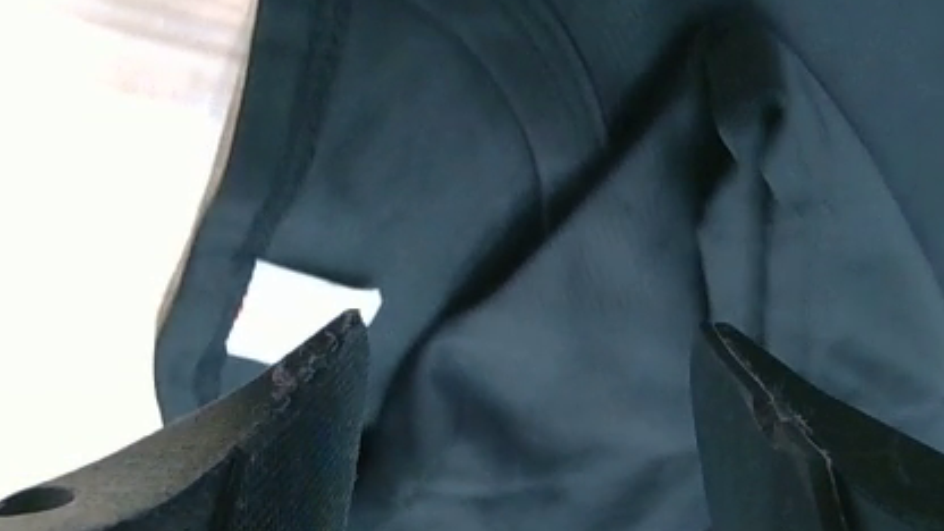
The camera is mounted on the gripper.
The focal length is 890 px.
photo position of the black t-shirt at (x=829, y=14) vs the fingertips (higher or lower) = higher
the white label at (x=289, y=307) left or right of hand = left
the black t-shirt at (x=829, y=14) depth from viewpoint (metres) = 0.154
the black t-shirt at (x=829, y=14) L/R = right
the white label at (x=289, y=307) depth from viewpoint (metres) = 0.179
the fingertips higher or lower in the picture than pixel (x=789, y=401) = higher
